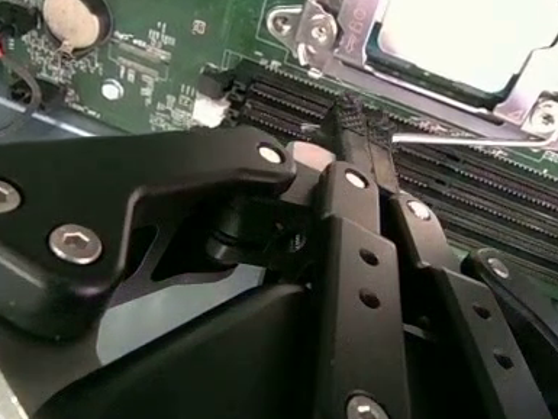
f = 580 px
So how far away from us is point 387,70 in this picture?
165 mm

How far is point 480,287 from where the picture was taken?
100 mm

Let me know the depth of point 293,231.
113 mm

